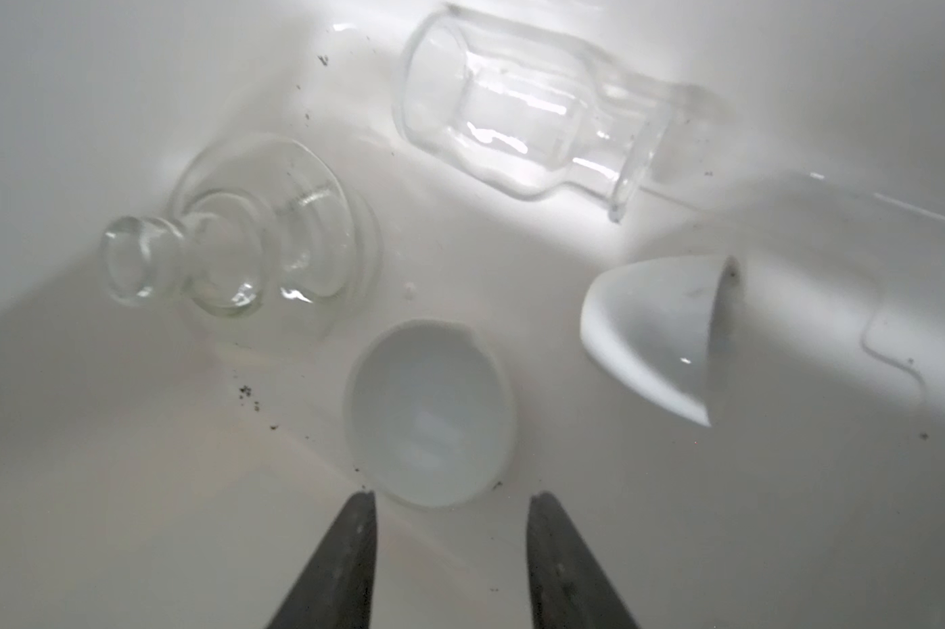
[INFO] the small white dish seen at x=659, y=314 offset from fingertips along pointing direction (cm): 6.8
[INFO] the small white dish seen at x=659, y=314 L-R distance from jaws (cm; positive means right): +7.2
